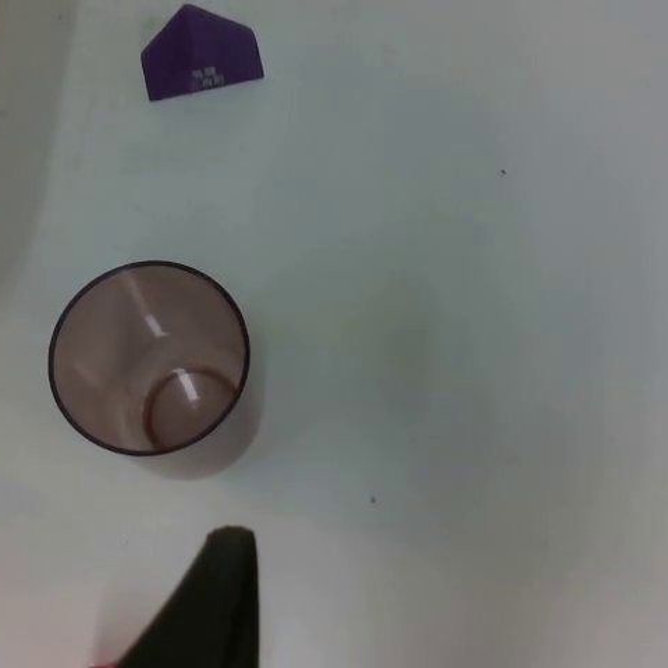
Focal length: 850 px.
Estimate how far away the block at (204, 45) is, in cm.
43.2
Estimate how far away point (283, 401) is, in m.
0.39
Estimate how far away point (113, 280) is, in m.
0.30
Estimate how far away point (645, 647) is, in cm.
35.4
